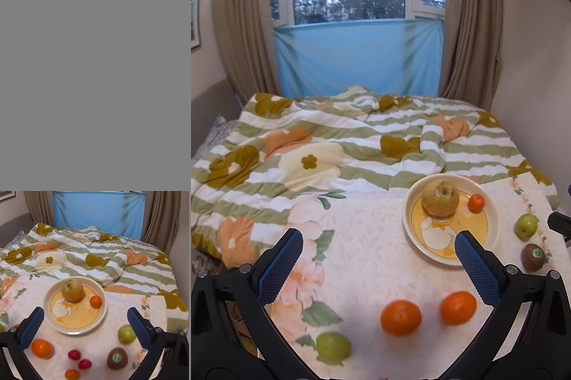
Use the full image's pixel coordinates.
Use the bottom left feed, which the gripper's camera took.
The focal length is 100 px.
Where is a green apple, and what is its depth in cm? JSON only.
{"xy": [126, 334], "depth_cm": 20.5}
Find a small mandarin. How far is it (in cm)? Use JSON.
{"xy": [95, 301], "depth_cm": 28.7}
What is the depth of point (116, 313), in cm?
29.0
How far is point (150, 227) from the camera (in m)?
0.902
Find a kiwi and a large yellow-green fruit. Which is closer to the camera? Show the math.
Kiwi: at (117, 358), depth ~ 16.7 cm
Large yellow-green fruit: at (72, 289), depth ~ 28.5 cm
Comparison: 16.7 < 28.5
Closer to the camera: kiwi
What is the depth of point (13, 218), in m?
0.976
